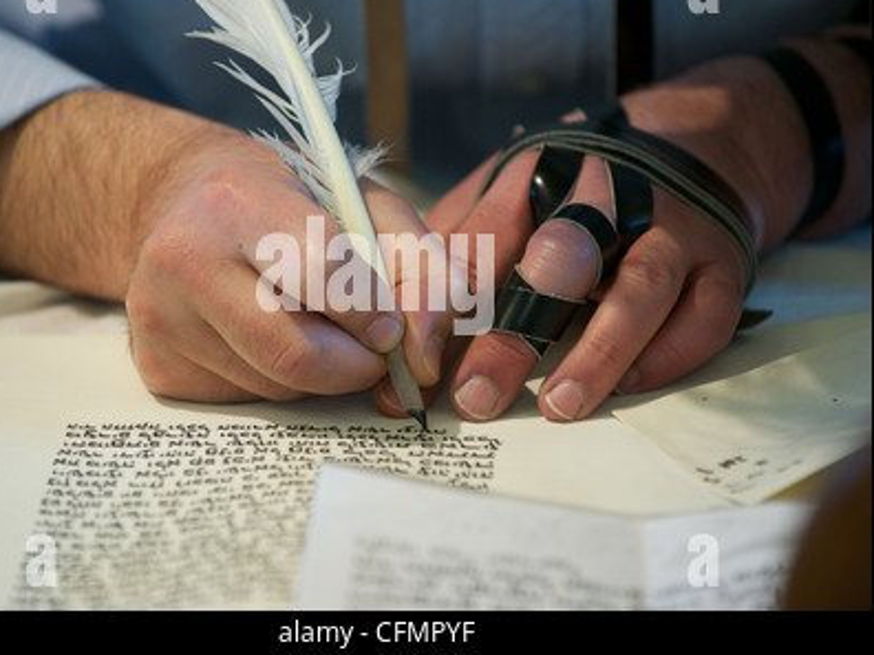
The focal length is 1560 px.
### Please report the distance between the lens and the white paper sheet near (533,554). Use m.
I'd estimate 0.452 metres.

### Please tell me the depth of the surface at (400,241) as seen from the camera. Use m.
Close to 0.543 metres.

### Which is the more distant of the surface at (151,446) and the surface at (469,525)?
The surface at (151,446) is farther.

### Say whether the surface at (51,384) is located less than 1 metre from the camera that shot this.
Yep.

